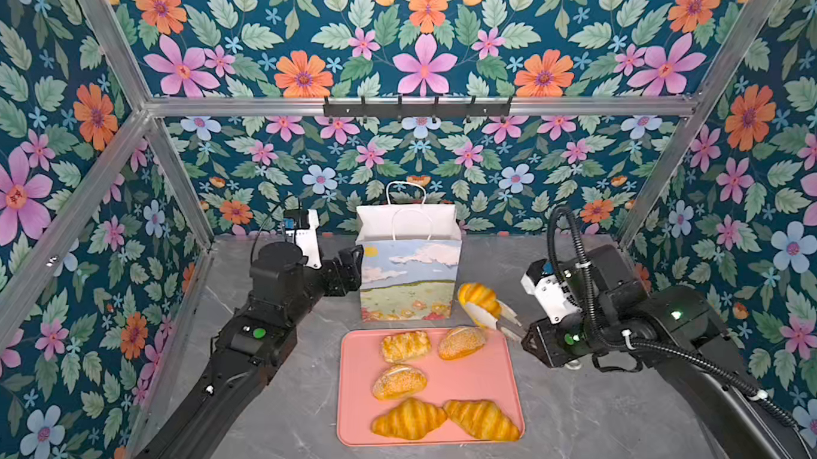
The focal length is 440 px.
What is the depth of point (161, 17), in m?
0.826
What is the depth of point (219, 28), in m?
0.839
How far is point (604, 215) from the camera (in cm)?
121.4
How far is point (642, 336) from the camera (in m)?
0.446
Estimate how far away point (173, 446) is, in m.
0.442
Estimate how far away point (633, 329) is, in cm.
45.3
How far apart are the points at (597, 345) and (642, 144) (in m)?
0.728
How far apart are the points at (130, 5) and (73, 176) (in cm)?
33.7
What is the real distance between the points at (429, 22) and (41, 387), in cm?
93.1
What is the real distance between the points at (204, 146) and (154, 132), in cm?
10.6
